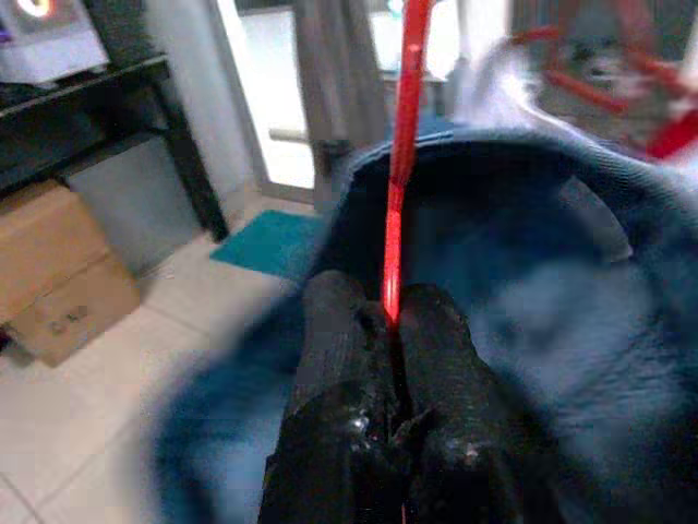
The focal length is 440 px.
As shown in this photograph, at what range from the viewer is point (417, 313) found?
0.081m

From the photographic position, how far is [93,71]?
1143mm

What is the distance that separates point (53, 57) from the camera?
3.496ft

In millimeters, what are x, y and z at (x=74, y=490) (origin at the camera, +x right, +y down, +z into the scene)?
(-564, 478, 901)

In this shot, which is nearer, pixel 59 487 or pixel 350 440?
pixel 350 440

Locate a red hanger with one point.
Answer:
[407,141]

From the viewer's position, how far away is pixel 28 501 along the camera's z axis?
910mm

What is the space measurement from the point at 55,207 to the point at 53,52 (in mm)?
372

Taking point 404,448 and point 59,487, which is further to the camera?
point 59,487

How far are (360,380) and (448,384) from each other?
13mm

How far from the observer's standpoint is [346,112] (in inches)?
43.10

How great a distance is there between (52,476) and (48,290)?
44.4 cm

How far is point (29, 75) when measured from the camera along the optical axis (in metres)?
1.049

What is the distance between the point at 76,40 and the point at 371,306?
52.50 inches

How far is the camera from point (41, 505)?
35.26 inches

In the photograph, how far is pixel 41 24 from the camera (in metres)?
1.036

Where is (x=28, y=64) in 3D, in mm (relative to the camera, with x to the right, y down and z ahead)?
(-753, -448, 1035)
